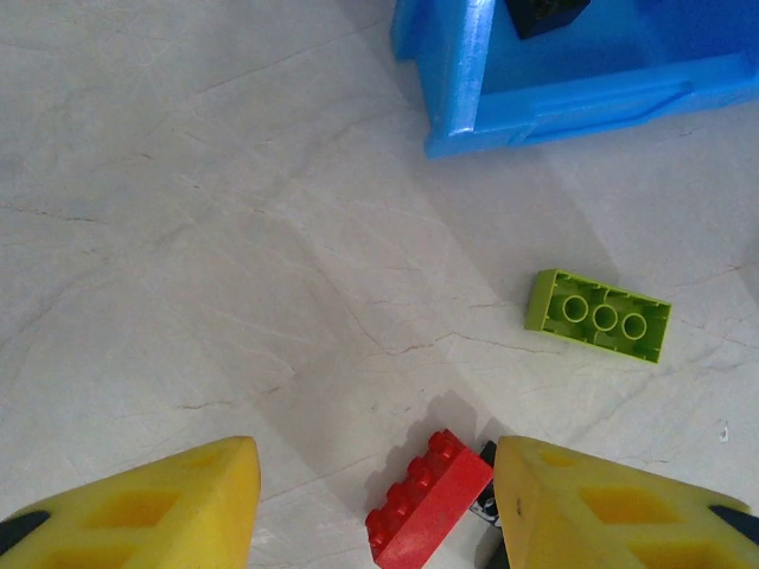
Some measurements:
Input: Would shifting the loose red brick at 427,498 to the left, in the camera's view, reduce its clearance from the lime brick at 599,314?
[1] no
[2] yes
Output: 1
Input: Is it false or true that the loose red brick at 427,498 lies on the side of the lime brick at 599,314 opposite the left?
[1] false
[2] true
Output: 1
